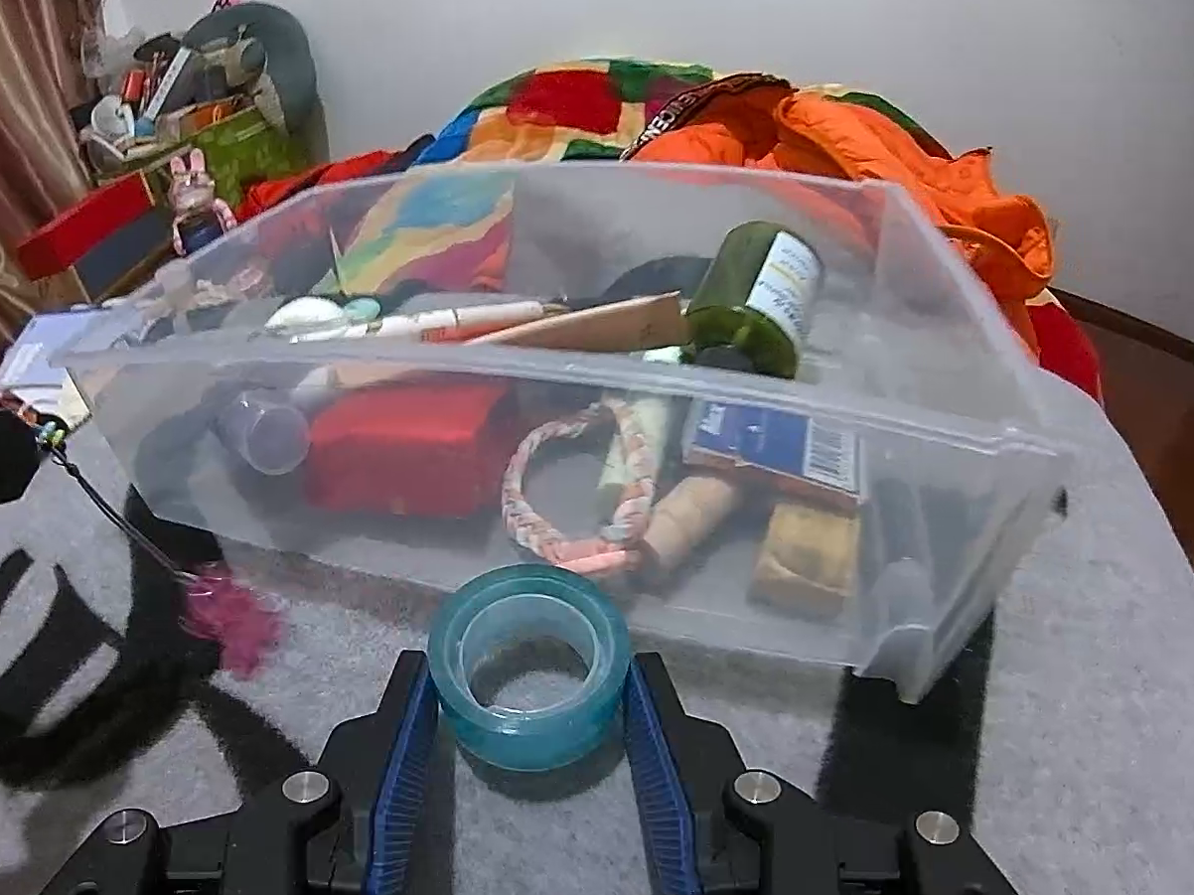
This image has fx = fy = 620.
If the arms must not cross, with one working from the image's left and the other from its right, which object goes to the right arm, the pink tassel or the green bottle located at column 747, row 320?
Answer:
The green bottle
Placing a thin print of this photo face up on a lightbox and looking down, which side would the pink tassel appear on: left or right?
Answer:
Left
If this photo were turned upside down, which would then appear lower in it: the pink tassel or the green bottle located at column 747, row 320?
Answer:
The green bottle
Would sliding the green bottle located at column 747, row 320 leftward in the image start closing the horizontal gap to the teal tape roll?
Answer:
Yes
